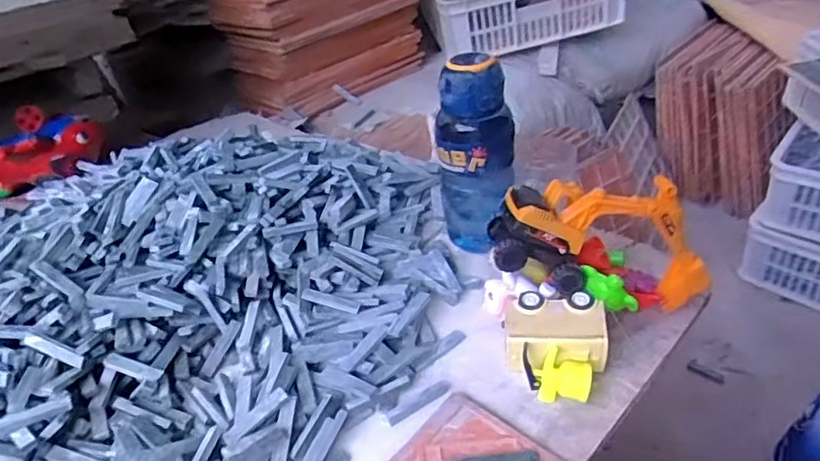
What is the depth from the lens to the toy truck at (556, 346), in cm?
57.8
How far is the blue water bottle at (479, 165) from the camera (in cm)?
69.3
